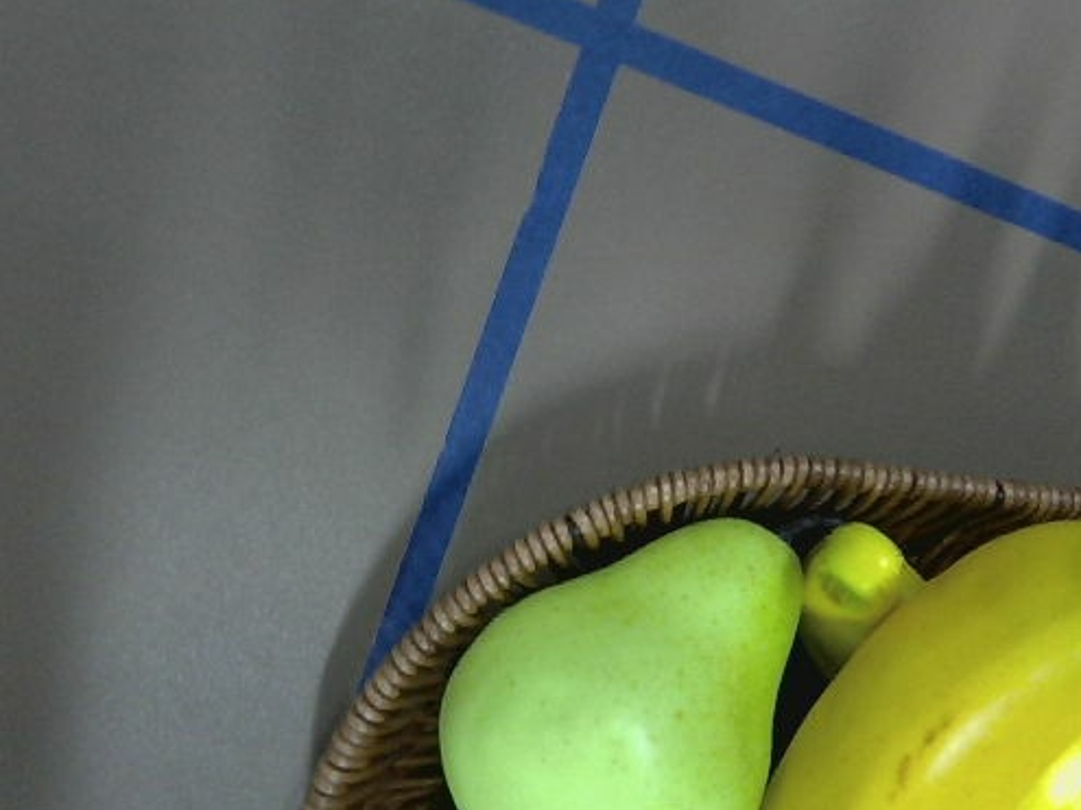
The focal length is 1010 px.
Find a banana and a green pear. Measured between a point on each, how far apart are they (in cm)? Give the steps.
Banana: pixel (968, 776), depth: about 19.2 cm
Green pear: pixel (606, 721), depth: about 19.6 cm
Offset in the image plane: about 7.0 cm
Depth offset = 19.6 - 19.2 = 0.4 cm
Distance = sqrt(offset in the image plane^2 + depth offset^2) = sqrt(7.0^2 + 0.4^2) = 7.0 cm
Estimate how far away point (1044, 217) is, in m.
0.274
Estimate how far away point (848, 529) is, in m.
0.208
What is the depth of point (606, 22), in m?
0.240
